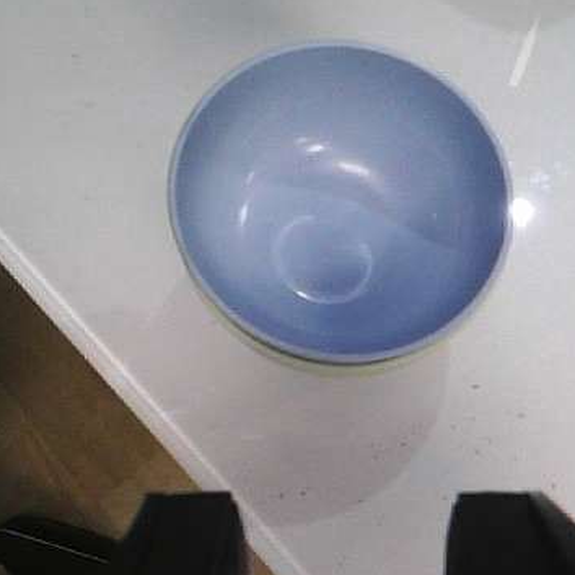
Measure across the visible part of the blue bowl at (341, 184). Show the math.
Real size ≈ 13.2 cm
Edges: (220, 83), (459, 321)
Size in pixels = √((459 - 220)² + (321 - 83)²) = 337 px
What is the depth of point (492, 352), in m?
0.367
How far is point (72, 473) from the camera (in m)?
1.176
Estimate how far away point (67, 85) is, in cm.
41.5
